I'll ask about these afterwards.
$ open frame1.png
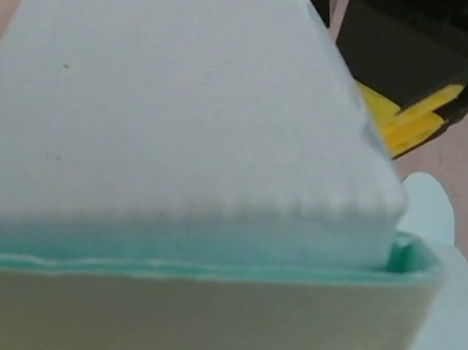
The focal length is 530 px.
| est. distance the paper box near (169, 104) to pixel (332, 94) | 16 mm |
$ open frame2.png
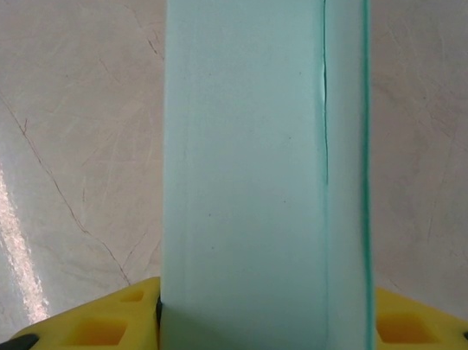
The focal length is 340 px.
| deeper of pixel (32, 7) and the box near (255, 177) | Pixel (32, 7) |
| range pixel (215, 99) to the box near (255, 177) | 20 mm |
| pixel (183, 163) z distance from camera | 77 mm |
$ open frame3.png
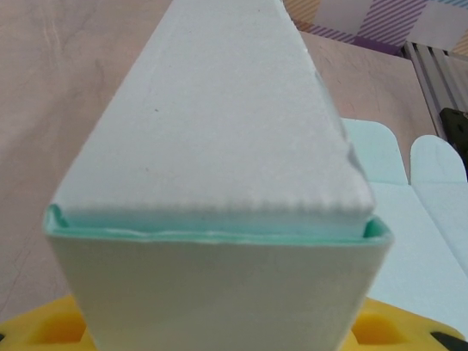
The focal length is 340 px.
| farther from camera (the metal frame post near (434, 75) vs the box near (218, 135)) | The metal frame post |
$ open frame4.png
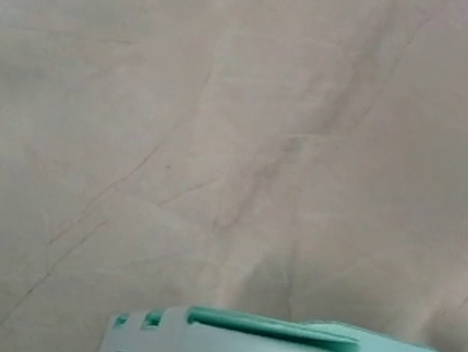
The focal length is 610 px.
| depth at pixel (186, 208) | 234 mm |
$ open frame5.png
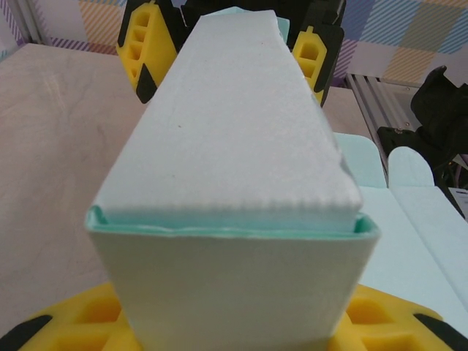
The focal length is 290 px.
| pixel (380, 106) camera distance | 588 mm |
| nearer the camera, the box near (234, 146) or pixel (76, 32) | The box near (234, 146) |
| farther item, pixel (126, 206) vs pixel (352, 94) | Pixel (352, 94) |
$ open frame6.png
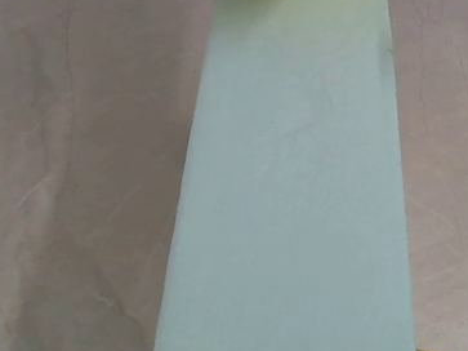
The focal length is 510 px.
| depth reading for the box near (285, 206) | 88 mm |
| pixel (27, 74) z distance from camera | 248 mm |
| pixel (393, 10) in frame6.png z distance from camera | 260 mm |
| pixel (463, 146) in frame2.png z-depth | 188 mm |
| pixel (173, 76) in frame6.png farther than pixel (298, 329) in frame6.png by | 167 mm |
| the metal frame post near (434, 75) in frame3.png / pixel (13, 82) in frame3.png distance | 628 mm |
